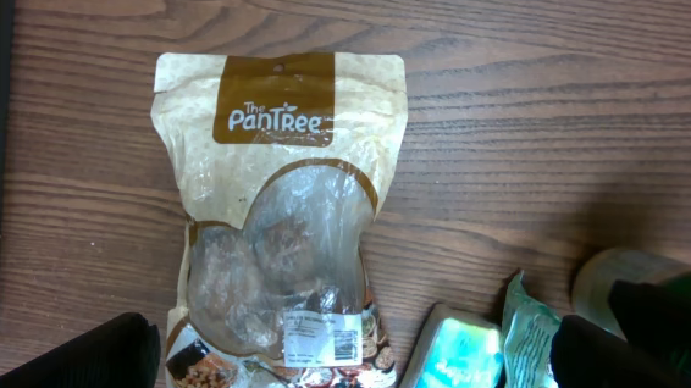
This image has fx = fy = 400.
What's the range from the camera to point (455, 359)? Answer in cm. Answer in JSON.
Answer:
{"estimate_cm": 25.3}
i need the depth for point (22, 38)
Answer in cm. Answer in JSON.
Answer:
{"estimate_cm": 25.0}
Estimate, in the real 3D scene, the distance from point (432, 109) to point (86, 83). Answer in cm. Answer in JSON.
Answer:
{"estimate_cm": 22.5}
